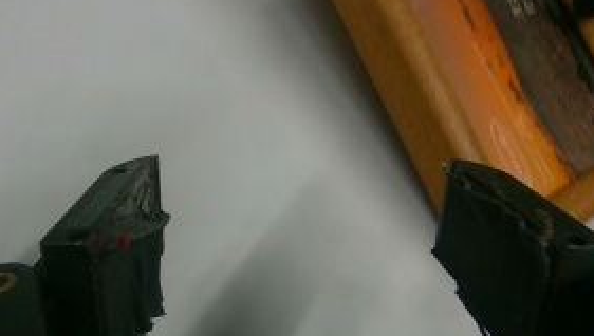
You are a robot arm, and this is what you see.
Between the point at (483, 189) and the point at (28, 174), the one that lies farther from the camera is the point at (28, 174).
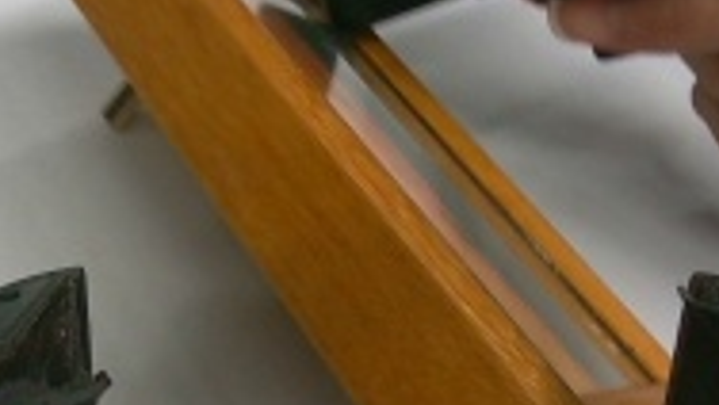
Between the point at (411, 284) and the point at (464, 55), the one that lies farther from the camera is the point at (464, 55).
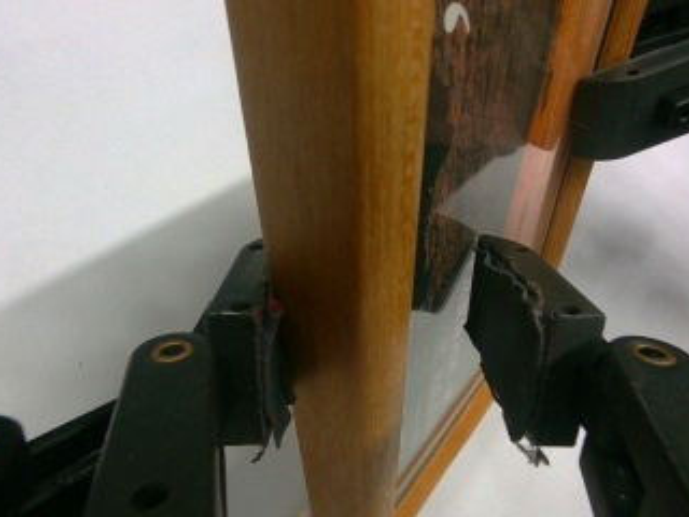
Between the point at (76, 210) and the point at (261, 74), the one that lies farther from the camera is the point at (76, 210).
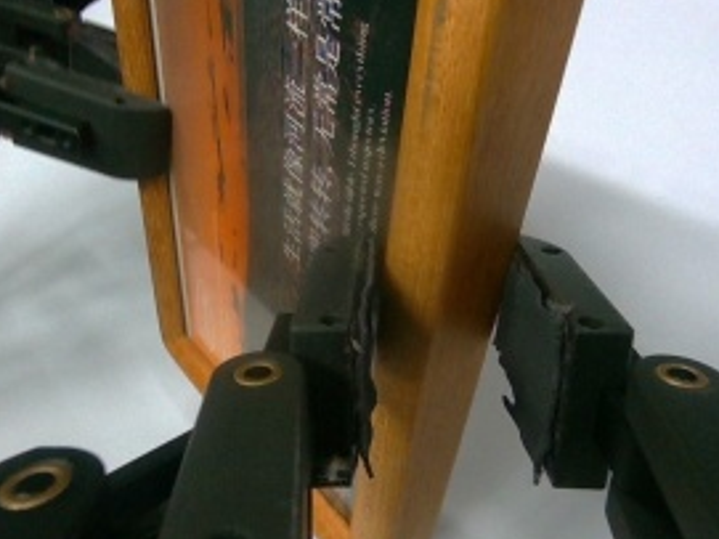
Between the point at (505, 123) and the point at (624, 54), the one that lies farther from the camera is the point at (624, 54).
